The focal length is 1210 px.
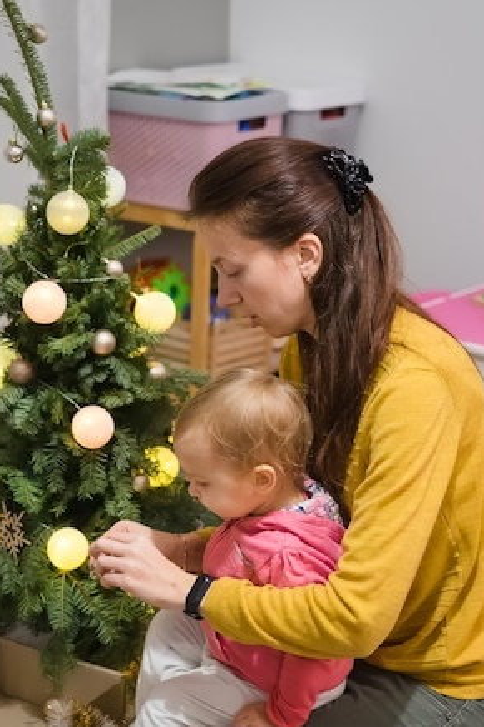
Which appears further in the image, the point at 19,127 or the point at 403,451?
the point at 19,127

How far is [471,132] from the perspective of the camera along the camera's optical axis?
2574 mm

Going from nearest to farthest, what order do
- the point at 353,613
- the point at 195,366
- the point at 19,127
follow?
the point at 353,613
the point at 19,127
the point at 195,366

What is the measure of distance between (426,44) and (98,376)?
137 centimetres

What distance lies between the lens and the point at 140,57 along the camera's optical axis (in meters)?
2.71

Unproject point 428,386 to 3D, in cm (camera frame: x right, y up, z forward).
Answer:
(21, -3, 134)

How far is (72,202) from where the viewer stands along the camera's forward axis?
151 cm

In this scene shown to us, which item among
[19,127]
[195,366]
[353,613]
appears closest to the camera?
[353,613]

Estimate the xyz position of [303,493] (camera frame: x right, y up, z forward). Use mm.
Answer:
(73, -154, 1433)

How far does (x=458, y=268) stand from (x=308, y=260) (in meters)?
1.37

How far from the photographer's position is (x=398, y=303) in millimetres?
1418

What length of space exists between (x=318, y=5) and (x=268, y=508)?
1.66 meters

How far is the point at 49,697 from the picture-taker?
1695 millimetres

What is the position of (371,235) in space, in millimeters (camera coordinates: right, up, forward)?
(147, 145, 1377)

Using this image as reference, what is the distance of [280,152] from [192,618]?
0.58 m

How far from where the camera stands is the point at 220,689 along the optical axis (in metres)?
1.42

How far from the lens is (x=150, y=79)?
8.45ft

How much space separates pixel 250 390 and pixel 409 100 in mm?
1470

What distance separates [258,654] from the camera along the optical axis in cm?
139

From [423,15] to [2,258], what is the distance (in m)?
1.37

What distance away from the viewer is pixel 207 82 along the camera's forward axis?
258 cm

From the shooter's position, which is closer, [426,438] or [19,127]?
[426,438]
